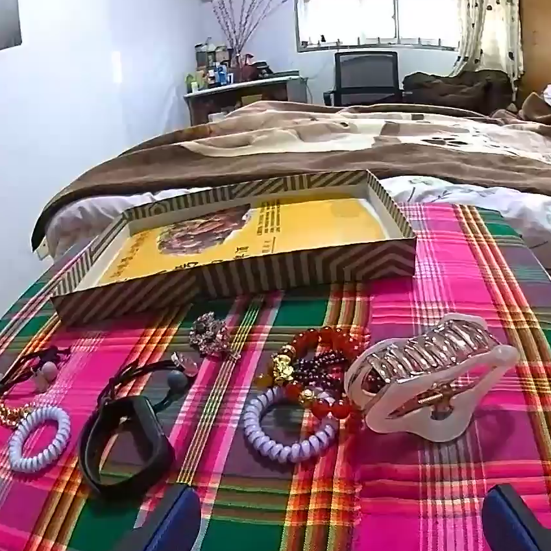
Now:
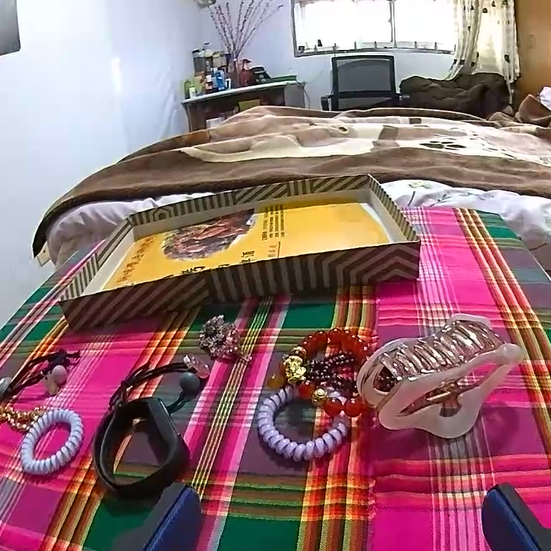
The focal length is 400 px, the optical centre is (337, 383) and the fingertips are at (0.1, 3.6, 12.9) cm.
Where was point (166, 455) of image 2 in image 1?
[150, 455]
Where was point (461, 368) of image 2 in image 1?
[453, 369]
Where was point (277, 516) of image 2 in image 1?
[260, 520]
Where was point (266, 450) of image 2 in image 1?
[251, 451]
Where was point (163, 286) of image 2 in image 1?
[155, 282]
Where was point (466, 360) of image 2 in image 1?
[458, 362]
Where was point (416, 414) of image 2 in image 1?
[406, 417]
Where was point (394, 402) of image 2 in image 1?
[382, 405]
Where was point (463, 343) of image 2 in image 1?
[455, 344]
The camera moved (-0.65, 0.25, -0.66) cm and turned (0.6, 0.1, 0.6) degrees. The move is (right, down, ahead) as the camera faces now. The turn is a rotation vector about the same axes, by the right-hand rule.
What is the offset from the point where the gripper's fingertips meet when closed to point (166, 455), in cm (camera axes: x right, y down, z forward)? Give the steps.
Same point in image 1: (150, 455)
Lens distortion: too large to triangulate
Depth by eye ≈ 21.1 cm
Right of the camera ≈ -9.7 cm
Down from the camera ≈ 4.1 cm
Offset = (right, down, depth) - fingertips = (-9.7, 4.1, 21.1) - (0.1, 3.6, 12.9) = (-9.8, 0.5, 8.2) cm
Between the fingers? no
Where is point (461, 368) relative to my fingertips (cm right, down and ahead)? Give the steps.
Same point in image 1: (453, 369)
Lens distortion: small
With the camera's turn undone = (453, 369) rotated by (-0.6, -0.1, -0.6) degrees = (452, 372)
Parallax in x = 452 - 461 = -9 px, too small to triangulate
Depth by eye ≈ 18.5 cm
Right of the camera ≈ 5.9 cm
Down from the camera ≈ -0.7 cm
Offset = (right, down, depth) - fingertips = (5.9, -0.7, 18.5) - (0.1, 3.6, 12.9) = (5.8, -4.3, 5.6) cm
Between the fingers? no
